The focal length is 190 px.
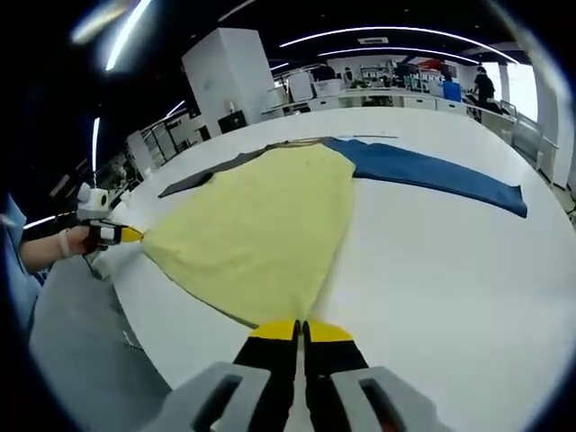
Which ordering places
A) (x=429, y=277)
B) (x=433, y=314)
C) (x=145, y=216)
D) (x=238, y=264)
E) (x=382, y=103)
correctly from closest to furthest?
(x=433, y=314), (x=429, y=277), (x=238, y=264), (x=145, y=216), (x=382, y=103)

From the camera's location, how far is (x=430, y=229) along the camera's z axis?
0.514 ft

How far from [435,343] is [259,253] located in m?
0.175

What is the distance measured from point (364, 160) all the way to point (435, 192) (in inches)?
5.43

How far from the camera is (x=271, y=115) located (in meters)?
2.726

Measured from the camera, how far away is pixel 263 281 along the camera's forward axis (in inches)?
6.32

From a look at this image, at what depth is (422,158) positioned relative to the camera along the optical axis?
0.877 ft

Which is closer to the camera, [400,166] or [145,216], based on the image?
[400,166]

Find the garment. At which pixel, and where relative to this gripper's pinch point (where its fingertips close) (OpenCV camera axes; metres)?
[261, 225], offset (-0.055, -0.060, 0.102)

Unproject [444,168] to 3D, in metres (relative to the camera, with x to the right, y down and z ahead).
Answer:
(0.243, -0.100, 0.232)

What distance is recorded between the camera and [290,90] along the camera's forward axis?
201.8cm

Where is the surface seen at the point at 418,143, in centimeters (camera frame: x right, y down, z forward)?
(27.0, -19.1, 32.6)

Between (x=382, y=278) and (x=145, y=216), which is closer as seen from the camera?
(x=382, y=278)

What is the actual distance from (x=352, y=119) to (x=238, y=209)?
55.1 cm

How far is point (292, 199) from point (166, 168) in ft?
3.960

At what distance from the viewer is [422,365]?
7.5 centimetres

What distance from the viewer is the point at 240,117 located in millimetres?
2329

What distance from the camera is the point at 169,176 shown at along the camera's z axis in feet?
2.440
